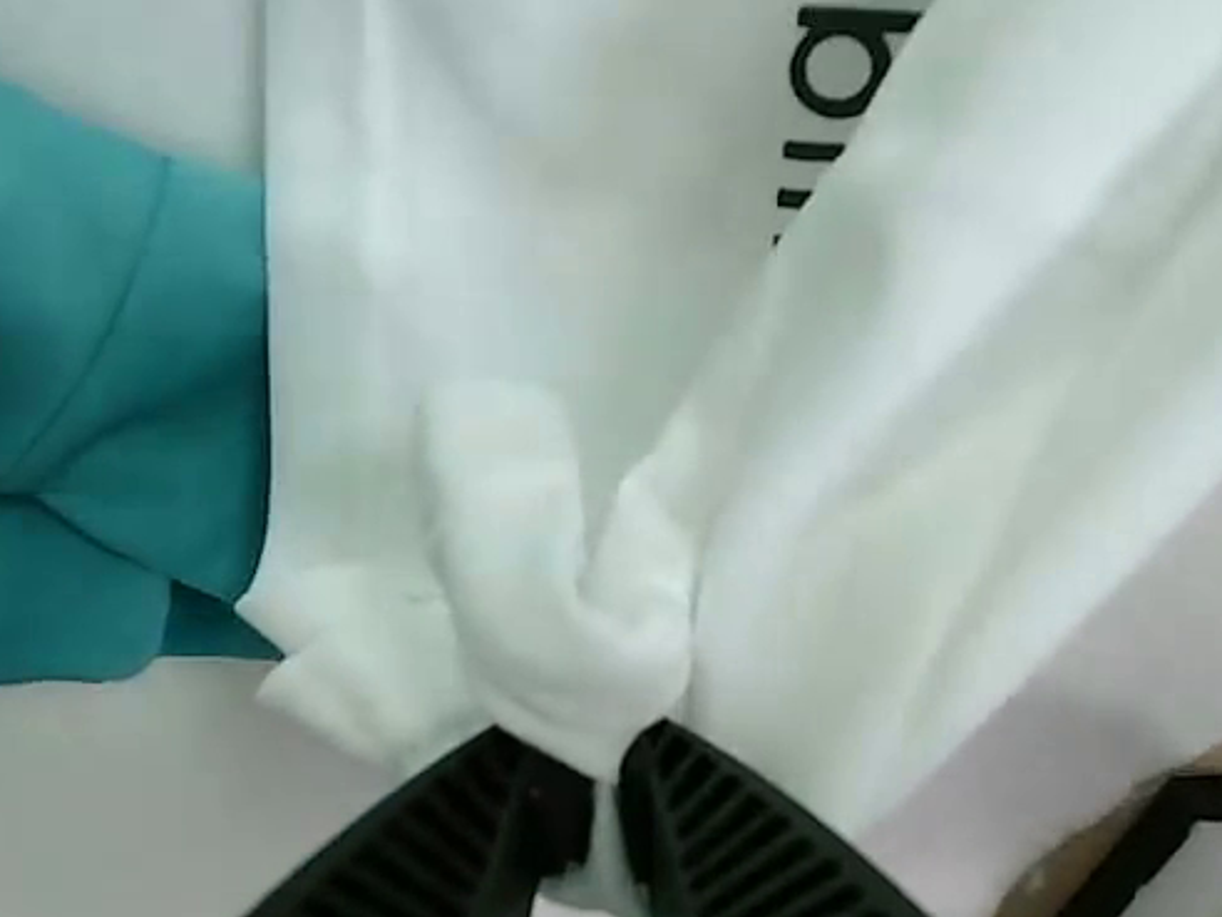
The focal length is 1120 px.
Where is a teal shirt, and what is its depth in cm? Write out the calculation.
Position in the image: (38, 426)
Opposite edges: (70, 118), (70, 679)
Size in the image = 679 − 118 = 561 px
Real size ≈ 7.7 cm
Depth = focal length × real size ÷ size in the image = 1120 × 7.7 ÷ 561 = 15.4 cm
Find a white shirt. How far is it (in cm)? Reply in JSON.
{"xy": [562, 627], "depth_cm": 13.1}
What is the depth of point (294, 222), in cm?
14.8
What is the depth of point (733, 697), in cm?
14.6
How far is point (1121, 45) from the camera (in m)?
0.131
